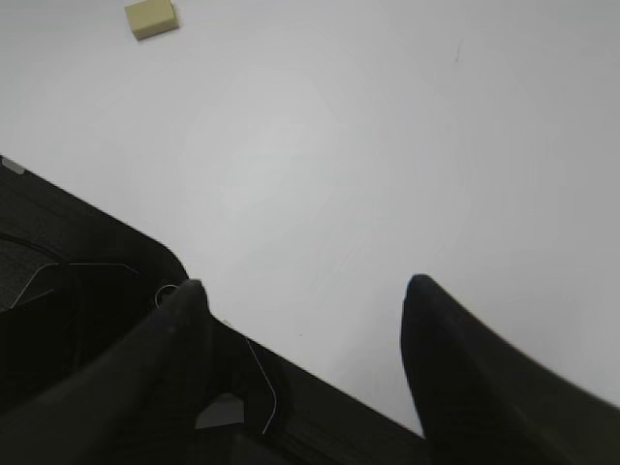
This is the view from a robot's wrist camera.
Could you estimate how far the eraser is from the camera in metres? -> 0.330
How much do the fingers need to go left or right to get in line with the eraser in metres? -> left by 0.102
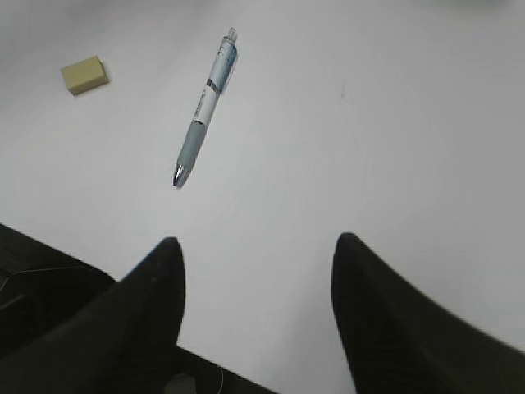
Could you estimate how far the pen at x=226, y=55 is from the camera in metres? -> 0.340
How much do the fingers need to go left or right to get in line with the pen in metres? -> left by 0.023
